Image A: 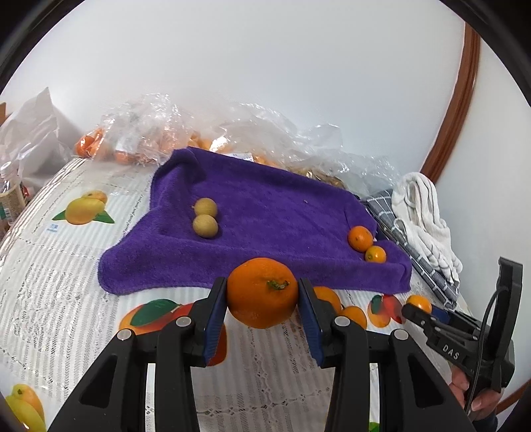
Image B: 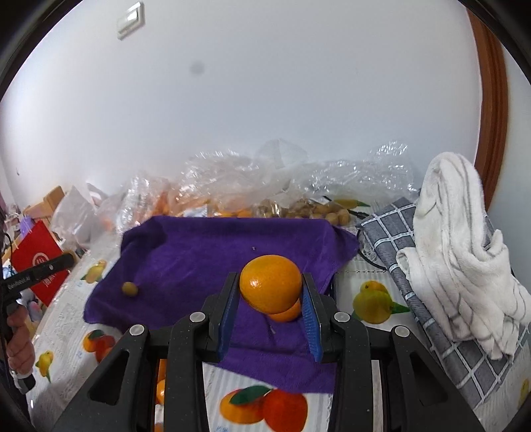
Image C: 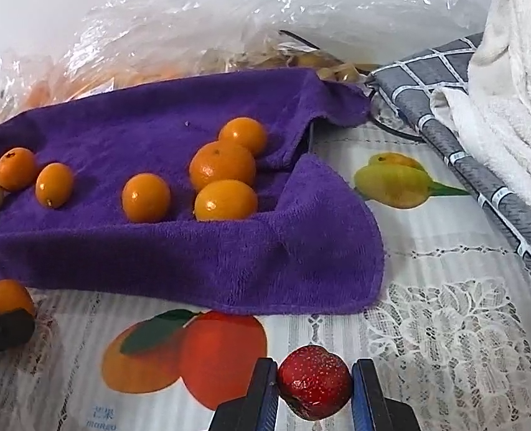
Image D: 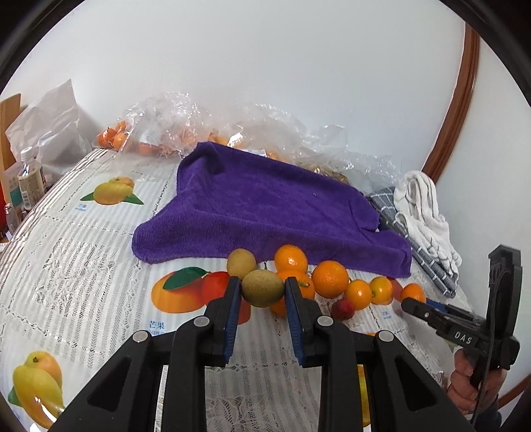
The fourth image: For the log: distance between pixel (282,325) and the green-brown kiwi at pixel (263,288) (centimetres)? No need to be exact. 7 cm.
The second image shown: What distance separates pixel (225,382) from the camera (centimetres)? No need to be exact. 16 cm.
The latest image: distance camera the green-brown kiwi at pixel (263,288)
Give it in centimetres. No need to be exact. 11 cm.
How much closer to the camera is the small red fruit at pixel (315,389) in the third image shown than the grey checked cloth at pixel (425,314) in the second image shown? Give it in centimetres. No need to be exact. 5 cm.
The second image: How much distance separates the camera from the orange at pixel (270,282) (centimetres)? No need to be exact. 10 cm.
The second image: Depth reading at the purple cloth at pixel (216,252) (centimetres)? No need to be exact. 31 cm.
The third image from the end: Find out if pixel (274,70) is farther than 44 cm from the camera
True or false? False.
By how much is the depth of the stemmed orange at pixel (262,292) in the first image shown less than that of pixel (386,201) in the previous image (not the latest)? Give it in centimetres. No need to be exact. 13 cm.
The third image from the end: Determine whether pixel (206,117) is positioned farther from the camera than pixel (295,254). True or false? True.
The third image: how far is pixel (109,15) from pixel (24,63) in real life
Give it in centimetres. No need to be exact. 14 cm.
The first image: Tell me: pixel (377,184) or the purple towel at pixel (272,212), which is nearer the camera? The purple towel at pixel (272,212).
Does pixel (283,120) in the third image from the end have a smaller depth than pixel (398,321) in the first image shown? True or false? False.
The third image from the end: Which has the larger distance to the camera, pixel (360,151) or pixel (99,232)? Pixel (99,232).
